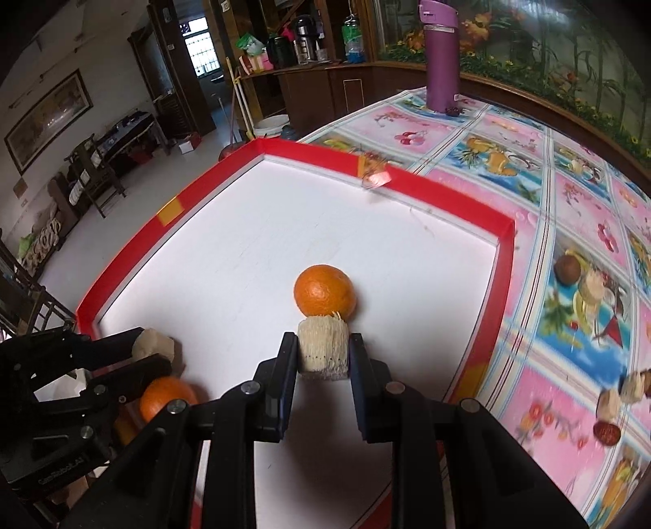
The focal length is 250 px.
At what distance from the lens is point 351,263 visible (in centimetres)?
16.0

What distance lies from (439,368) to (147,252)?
0.245 meters

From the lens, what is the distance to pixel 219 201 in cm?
22.1

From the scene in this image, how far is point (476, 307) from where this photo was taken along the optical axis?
13.1 centimetres

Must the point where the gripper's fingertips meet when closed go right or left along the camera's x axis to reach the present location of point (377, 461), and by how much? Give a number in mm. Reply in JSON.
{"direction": "right", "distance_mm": 25}

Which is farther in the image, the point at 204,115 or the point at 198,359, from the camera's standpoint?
the point at 204,115

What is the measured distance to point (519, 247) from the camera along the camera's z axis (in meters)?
0.154

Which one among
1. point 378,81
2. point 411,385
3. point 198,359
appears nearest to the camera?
point 411,385

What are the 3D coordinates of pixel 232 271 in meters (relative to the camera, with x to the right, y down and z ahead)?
(-0.063, -0.003, 0.169)

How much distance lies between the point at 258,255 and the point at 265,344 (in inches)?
2.62

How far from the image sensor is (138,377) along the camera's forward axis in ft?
0.321

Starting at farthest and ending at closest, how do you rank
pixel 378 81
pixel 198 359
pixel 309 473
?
1. pixel 378 81
2. pixel 198 359
3. pixel 309 473

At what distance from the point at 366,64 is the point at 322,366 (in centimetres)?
141.0

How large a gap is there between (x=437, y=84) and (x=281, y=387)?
468mm

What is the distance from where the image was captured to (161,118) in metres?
2.777

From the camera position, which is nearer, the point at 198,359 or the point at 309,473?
the point at 309,473

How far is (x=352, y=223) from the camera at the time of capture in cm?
18.1

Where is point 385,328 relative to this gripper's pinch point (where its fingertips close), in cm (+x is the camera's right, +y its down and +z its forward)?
(3.3, -0.7, 0.4)

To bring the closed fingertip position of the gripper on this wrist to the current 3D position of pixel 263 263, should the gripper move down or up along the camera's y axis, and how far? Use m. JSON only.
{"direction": "up", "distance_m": 0.045}

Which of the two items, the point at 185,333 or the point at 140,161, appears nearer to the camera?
the point at 185,333

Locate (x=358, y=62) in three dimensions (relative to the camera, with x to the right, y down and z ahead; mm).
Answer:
(189, -1114, 955)

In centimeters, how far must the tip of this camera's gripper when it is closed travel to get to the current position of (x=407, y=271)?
6.9

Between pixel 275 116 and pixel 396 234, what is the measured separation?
1.931 metres

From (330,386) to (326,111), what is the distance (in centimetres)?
148.5

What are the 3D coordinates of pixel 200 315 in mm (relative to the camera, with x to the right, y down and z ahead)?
(-81, 27, 151)

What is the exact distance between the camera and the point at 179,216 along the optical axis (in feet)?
0.669

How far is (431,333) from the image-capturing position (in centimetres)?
12.7
